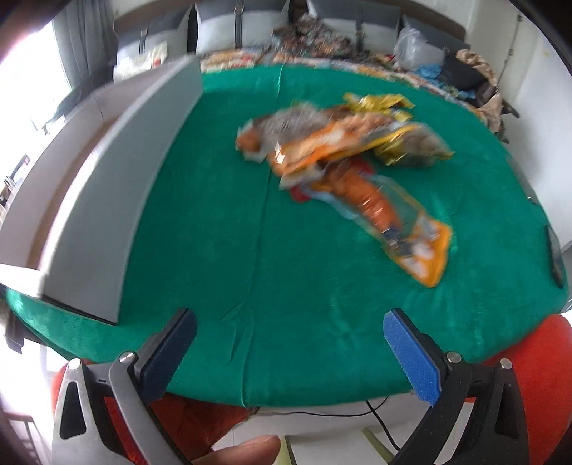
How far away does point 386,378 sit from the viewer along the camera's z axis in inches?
5.60

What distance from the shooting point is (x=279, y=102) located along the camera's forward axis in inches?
13.05

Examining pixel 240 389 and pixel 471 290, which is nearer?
pixel 240 389

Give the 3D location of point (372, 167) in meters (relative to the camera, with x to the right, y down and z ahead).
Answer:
(0.105, -0.098, 0.250)

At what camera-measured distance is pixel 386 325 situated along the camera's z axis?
10.7cm

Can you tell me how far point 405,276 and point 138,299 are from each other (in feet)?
0.824

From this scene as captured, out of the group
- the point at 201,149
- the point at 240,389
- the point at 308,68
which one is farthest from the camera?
the point at 308,68

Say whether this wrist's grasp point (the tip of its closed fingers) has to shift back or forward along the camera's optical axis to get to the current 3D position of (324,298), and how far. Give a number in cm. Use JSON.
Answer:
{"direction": "forward", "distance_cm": 4.4}

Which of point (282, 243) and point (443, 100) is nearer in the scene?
point (282, 243)

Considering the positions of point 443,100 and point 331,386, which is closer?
point 331,386

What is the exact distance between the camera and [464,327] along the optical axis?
158 mm

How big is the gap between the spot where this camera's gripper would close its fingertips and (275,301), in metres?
0.045

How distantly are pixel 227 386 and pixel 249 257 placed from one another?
0.111m

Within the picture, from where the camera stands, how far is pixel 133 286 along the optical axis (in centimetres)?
17.1

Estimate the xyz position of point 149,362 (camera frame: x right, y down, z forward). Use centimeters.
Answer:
(-5.3, 4.4, 6.3)

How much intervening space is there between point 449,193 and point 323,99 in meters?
0.278

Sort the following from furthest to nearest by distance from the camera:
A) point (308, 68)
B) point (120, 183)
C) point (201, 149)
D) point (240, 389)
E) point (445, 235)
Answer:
point (308, 68)
point (201, 149)
point (445, 235)
point (120, 183)
point (240, 389)

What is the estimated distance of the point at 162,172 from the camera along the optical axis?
0.798 feet

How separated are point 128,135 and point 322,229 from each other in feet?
0.773

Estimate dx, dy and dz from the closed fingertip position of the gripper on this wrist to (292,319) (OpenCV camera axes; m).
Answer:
(0.004, 0.023, 0.035)

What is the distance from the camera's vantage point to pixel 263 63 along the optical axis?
0.665m

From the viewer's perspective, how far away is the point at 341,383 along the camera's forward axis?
14.2 centimetres

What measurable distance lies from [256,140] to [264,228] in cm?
11.8

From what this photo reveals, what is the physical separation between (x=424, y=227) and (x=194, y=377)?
0.265 meters

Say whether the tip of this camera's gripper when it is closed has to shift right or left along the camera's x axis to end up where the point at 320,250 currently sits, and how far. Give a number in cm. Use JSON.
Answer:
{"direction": "right", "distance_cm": 2.9}

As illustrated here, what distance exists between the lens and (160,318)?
0.160 m

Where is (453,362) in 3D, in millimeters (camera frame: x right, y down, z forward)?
(62, 44, 57)
